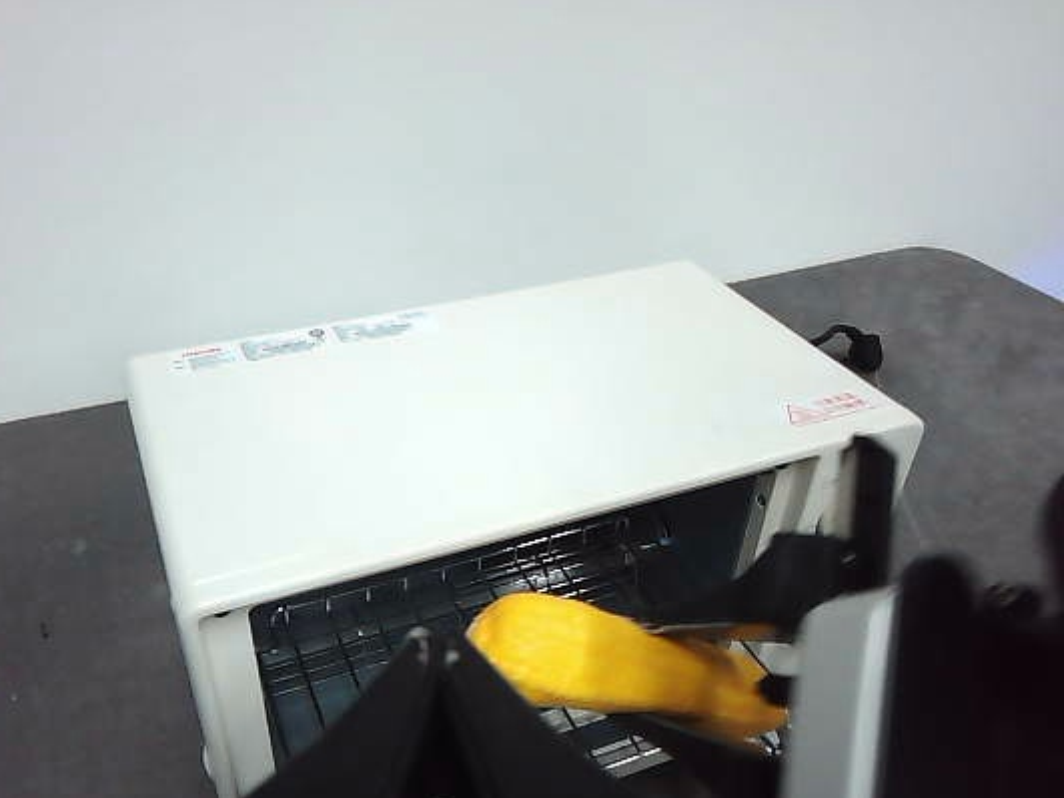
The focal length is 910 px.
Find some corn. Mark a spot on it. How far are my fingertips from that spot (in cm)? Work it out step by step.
Where the fingertips would meet: pixel (445, 693), depth ≈ 12.3 cm
Corn: pixel (572, 654), depth ≈ 31.9 cm
Forward = object depth − fingertip depth = 31.9 − 12.3 = 19.6 cm
Right of the fingertips ≈ 4.6 cm
Down from the fingertips ≈ 3.3 cm
Distance = √(forward² + right² + down²) = √(19.6² + 4.6² + 3.3²) = 20.4 cm
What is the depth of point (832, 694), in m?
0.22
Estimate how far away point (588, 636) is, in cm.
32.4
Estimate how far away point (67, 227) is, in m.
0.74
